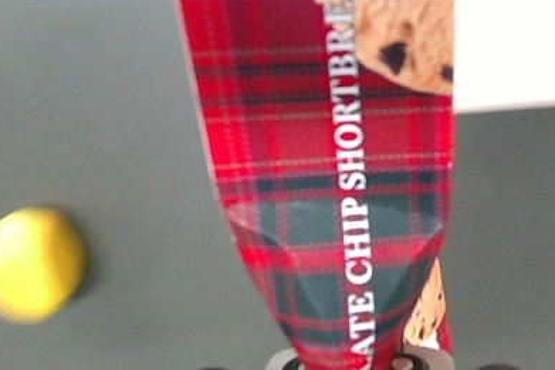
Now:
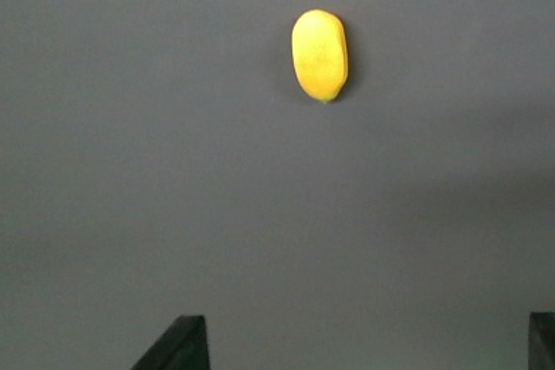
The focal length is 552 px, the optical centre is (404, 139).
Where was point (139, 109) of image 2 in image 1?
out of view
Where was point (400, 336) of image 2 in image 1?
out of view
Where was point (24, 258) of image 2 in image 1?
out of view
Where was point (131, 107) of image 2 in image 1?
out of view
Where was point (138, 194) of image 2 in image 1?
out of view
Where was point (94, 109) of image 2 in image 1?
out of view
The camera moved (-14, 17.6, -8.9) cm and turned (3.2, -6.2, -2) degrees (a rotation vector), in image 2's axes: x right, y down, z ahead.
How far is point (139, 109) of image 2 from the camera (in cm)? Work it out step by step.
Match in image 1: out of view, so can't triangulate
Estimated depth ≈ 56.9 cm
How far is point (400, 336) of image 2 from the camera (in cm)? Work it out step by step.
Match in image 1: out of view, so can't triangulate
Estimated depth ≈ 64.0 cm
